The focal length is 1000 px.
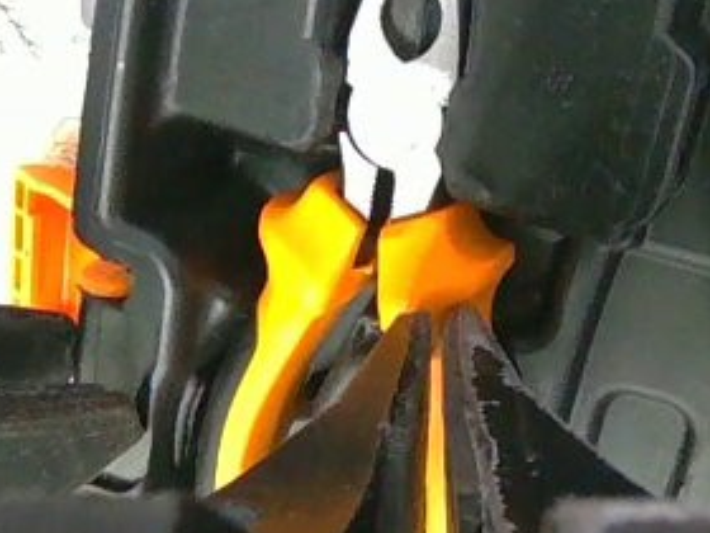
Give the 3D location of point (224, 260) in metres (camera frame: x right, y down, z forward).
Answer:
(-0.021, -0.001, 0.164)

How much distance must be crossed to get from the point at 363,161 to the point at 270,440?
52 mm

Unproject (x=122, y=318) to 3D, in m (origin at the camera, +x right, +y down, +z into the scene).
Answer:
(-0.038, 0.008, 0.167)

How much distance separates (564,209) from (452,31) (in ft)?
0.095

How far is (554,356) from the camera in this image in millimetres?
157

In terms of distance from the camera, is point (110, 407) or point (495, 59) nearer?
point (495, 59)

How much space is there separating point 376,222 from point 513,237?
0.87 inches

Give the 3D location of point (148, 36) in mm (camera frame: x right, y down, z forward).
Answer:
(-31, -34, 149)

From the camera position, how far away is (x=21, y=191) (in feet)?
0.661

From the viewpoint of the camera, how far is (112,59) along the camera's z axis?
150mm

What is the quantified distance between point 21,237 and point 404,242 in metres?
0.093

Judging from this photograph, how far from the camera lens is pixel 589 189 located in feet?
0.434

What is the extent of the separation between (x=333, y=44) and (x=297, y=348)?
0.049 m

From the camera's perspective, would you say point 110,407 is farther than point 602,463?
Yes

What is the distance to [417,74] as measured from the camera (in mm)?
139

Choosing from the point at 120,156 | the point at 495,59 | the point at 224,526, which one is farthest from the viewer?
the point at 120,156

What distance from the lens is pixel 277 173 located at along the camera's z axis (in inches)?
6.38

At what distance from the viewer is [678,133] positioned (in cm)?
12.5

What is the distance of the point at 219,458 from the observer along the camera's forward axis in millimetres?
171

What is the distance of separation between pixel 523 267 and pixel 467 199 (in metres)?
0.022

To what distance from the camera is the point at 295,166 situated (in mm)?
160

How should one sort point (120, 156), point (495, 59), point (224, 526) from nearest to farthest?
point (224, 526) < point (495, 59) < point (120, 156)

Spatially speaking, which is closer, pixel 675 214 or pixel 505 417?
pixel 505 417
